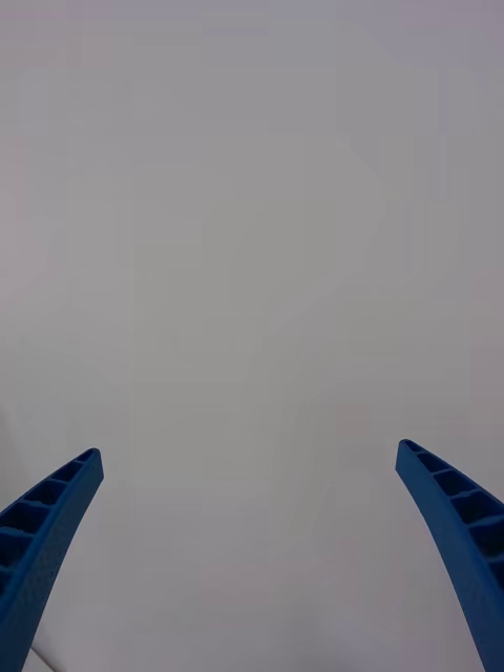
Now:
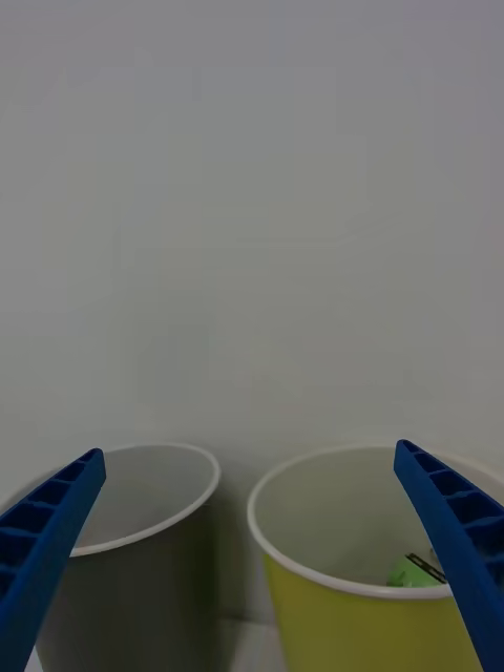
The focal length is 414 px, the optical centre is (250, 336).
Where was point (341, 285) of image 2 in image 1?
out of view
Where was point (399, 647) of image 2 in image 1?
out of view
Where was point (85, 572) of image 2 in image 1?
out of view
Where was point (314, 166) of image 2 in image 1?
out of view
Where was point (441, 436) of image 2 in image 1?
out of view
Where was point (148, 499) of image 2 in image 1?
out of view
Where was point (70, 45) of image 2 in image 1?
out of view
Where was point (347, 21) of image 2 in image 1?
out of view
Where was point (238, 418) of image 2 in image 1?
out of view
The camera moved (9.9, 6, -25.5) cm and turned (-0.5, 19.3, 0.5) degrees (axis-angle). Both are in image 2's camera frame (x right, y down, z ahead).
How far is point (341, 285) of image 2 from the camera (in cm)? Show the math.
Match in image 1: out of view, so can't triangulate
Depth ≈ 38.6 cm
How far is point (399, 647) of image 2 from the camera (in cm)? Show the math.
Match in image 1: out of view, so can't triangulate
Depth ≈ 22.4 cm
